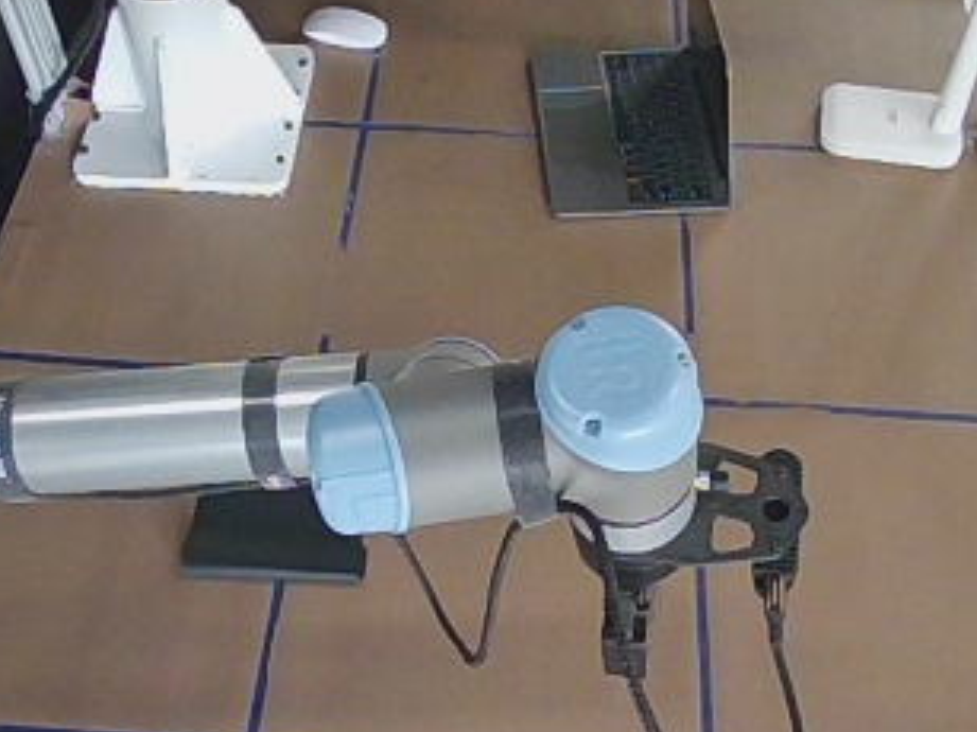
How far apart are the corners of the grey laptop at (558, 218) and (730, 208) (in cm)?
20.5
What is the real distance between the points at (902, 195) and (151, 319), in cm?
89.3
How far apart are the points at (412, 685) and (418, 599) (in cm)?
8.6
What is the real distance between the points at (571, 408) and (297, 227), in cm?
90.7
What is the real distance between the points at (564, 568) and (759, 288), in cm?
42.8
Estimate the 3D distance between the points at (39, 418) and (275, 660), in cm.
43.0
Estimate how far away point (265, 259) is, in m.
1.35
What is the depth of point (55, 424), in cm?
71.0
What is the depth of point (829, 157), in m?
1.45
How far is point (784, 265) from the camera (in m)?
1.35
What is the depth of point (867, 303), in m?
1.31
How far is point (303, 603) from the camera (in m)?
1.10
